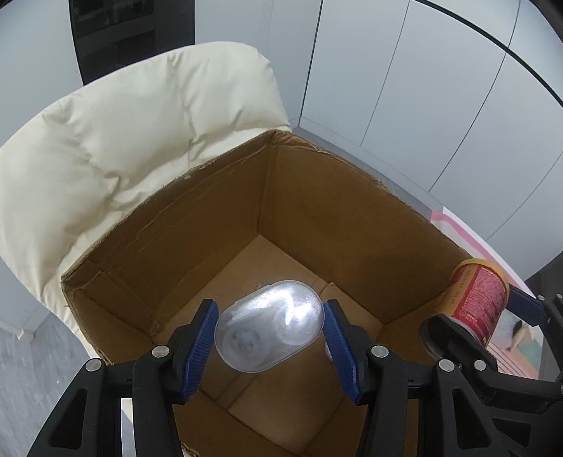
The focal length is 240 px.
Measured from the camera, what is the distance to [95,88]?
0.199 meters

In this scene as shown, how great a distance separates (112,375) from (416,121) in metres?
1.309

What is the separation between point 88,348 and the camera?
18.7cm

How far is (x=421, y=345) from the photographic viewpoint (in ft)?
0.720

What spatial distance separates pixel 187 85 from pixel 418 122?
3.621 ft

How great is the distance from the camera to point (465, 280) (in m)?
0.206

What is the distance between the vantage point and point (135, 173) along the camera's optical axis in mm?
287

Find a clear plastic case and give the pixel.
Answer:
(270, 328)

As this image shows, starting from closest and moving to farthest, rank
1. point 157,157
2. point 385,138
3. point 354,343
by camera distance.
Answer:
point 354,343
point 157,157
point 385,138

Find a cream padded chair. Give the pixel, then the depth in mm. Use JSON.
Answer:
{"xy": [122, 138], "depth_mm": 248}

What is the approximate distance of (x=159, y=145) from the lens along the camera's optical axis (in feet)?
0.979

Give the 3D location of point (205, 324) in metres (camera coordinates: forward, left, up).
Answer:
(0.091, 0.032, -0.040)

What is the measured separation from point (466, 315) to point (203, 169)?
30.3 centimetres

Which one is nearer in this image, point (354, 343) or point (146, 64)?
point (354, 343)

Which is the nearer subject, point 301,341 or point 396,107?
point 301,341

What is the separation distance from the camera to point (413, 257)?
0.253m

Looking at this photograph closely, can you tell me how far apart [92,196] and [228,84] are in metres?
0.258

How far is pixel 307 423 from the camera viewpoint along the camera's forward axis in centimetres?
25.4

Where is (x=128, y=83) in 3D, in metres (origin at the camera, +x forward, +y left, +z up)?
(0.229, 0.201, 0.202)

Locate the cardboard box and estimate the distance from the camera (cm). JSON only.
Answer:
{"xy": [309, 224], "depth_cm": 33.7}
